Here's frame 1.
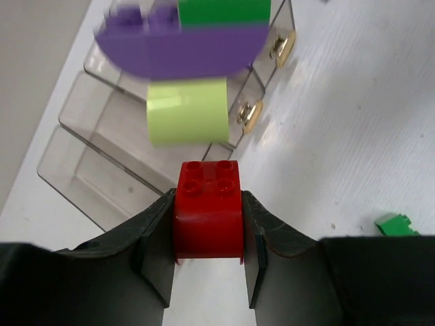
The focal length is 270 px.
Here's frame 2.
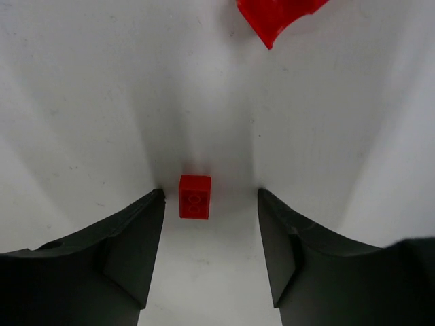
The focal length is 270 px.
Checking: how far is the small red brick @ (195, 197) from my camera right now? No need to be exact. About 5 inches.
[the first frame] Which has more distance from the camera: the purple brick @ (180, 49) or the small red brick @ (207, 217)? The small red brick is the more distant one.
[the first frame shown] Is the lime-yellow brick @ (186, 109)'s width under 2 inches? yes
